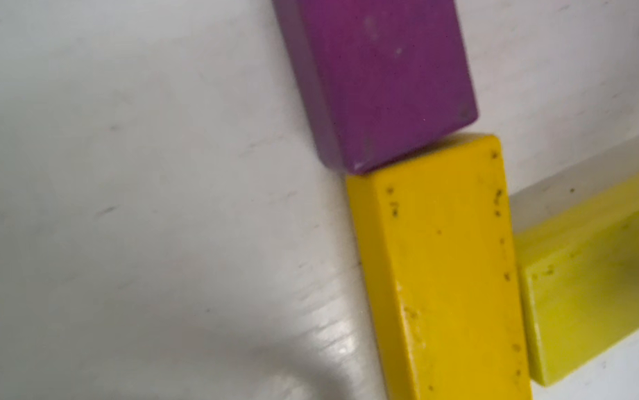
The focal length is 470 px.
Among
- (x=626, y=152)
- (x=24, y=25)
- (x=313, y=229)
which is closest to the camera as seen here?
(x=24, y=25)

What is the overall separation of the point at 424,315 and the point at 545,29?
0.06 meters

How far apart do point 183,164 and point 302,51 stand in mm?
27

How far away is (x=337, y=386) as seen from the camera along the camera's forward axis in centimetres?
9.8

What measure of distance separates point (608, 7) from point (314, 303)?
87mm

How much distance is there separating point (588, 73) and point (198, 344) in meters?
0.10

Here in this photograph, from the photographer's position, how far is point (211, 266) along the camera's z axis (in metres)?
0.08

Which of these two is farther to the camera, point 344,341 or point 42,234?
point 344,341

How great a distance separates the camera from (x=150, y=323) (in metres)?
0.08

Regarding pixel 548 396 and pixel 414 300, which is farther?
pixel 548 396

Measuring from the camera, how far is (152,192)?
0.258 ft

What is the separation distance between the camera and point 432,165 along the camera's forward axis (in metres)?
0.08

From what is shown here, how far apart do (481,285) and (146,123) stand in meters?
0.07

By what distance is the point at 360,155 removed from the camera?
7.8 cm

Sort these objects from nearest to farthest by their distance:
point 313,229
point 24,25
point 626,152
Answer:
1. point 24,25
2. point 313,229
3. point 626,152

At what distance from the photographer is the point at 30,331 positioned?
76mm

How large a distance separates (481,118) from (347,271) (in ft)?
0.13

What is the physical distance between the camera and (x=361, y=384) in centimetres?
10.0

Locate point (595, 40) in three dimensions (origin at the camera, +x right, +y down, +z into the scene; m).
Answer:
(0.061, -0.033, 0.102)

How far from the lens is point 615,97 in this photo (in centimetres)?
10.7

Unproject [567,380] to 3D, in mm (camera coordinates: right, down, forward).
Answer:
(65, 44, 119)

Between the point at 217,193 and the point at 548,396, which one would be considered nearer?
the point at 217,193

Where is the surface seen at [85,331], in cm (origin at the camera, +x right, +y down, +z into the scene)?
(-3.9, 2.1, 7.9)
